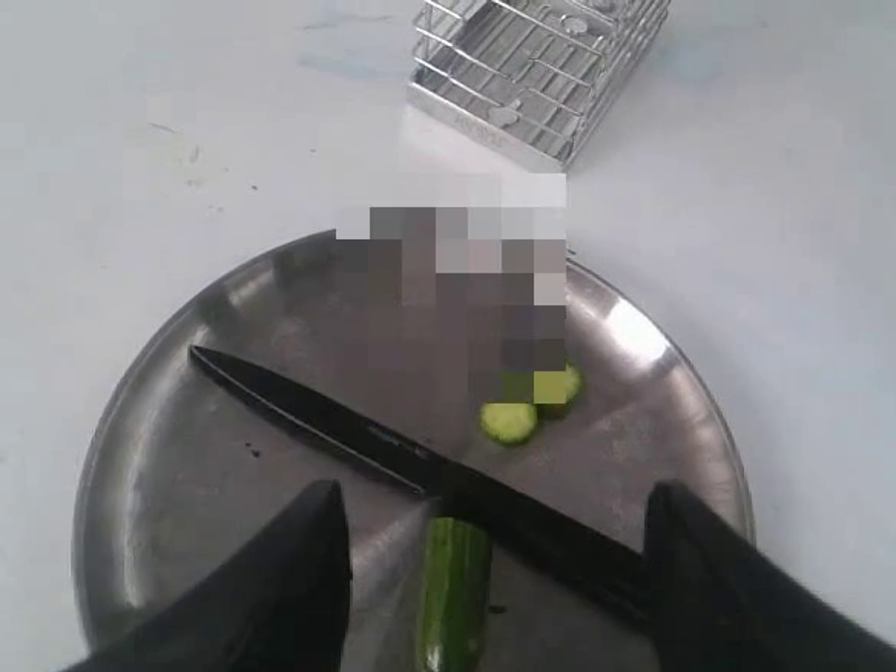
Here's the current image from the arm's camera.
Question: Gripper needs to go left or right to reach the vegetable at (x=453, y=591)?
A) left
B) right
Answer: A) left

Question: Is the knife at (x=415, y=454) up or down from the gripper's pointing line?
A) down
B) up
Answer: A) down

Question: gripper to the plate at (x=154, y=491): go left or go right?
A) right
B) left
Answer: B) left

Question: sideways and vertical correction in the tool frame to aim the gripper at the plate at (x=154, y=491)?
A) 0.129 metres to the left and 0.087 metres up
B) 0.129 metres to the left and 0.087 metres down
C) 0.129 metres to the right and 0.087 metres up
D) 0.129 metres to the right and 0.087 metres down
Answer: B) 0.129 metres to the left and 0.087 metres down

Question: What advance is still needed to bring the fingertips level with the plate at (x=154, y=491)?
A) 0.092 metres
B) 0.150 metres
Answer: B) 0.150 metres

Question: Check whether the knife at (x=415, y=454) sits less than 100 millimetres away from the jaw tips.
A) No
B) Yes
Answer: A) No

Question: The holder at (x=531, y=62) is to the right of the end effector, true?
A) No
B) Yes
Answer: B) Yes

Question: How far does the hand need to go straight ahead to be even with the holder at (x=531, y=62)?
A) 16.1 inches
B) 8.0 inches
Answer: A) 16.1 inches

